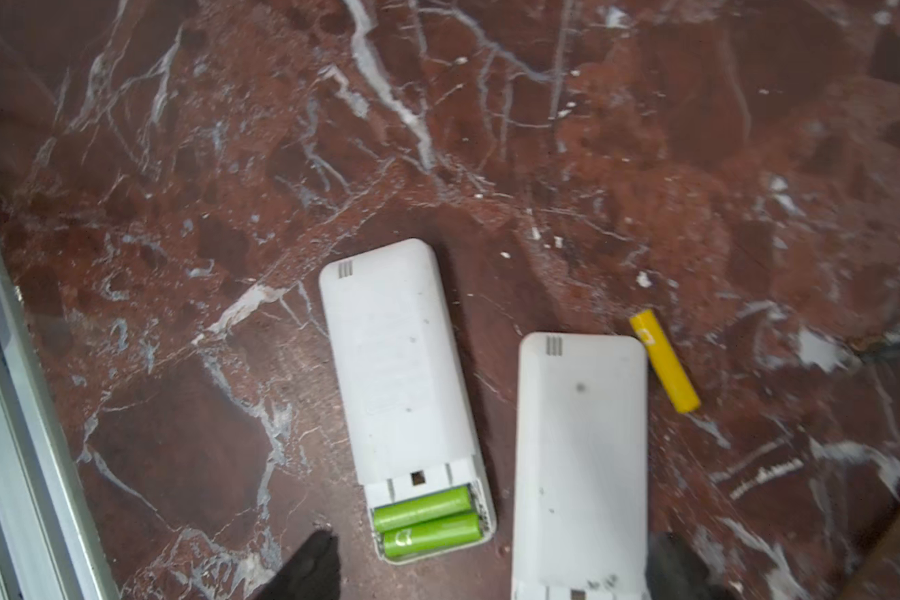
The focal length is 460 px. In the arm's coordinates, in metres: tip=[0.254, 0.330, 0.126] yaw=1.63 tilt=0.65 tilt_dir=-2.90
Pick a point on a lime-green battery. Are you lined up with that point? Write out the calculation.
Lime-green battery: at (452, 531)
Spot straight below the gripper: (516, 461)
Error right in the image ≈ -0.028 m
Error up in the image ≈ -0.028 m
Image right, in the arm's axes = (cos(yaw), sin(yaw)) = (cos(1.63), sin(1.63)) = (-0.059, 0.998)
Image up, in the arm's axes = (-sin(yaw), cos(yaw)) = (-0.998, -0.059)
Move = error right × image right + error up × image up = -0.028 × (-0.059, 0.998) + (-0.028) × (-0.998, -0.059) = (0.030, -0.026) m
Goal = tip + move = (0.254, 0.330) + (0.030, -0.026) = (0.284, 0.304) m
Length of the move = √(0.030² + (-0.026)²) = 0.040 m
Lined up (within 0.02 m)? 0.040 ≥ 0.02, so no
